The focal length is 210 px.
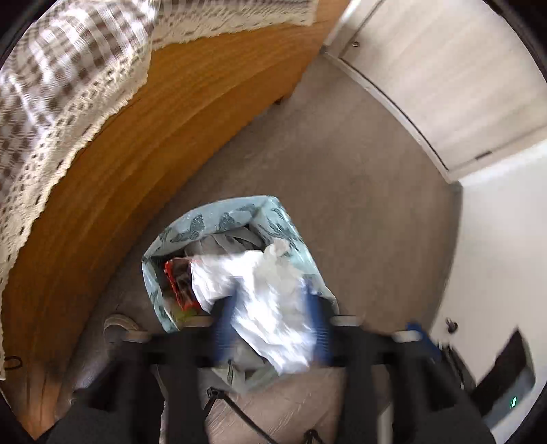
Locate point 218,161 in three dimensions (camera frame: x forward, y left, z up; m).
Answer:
(0.511, 0.135, 0.174)

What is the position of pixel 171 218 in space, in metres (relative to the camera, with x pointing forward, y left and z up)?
(0.456, 0.232, 0.026)

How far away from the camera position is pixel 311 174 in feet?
1.884

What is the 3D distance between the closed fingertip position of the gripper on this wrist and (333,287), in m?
0.453

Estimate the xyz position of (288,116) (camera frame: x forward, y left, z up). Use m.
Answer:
(0.596, -0.057, 0.355)

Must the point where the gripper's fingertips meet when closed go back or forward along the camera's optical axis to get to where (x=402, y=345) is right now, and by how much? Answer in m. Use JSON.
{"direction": "back", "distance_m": 0.067}

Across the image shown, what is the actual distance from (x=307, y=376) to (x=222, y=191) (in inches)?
21.41

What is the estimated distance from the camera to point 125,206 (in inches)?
9.78

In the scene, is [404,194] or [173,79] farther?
[404,194]

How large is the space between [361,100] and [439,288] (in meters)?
0.873

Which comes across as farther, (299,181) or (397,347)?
(299,181)

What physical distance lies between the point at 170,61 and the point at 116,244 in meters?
0.297

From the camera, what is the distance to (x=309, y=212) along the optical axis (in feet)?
1.811

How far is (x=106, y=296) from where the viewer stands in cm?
37.6

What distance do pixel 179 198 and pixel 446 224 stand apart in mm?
1084

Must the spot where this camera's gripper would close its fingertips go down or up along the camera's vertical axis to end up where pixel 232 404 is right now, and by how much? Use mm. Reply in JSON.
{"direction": "down", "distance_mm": 388}

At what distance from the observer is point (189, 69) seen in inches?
6.23

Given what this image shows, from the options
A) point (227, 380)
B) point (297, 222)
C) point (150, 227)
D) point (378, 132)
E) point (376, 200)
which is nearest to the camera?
point (227, 380)

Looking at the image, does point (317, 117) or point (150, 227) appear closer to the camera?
point (150, 227)

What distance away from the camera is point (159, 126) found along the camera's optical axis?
19.7cm

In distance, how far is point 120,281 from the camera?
39.5 centimetres

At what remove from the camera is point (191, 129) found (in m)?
0.272

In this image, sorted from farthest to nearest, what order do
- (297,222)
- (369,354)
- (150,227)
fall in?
(297,222) → (150,227) → (369,354)

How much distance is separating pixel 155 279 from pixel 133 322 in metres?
0.268

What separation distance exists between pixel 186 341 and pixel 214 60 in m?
0.263

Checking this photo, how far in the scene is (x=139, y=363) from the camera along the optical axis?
55 millimetres

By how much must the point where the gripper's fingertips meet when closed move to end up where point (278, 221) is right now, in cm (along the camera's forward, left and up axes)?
(15.2, -1.1, 4.5)
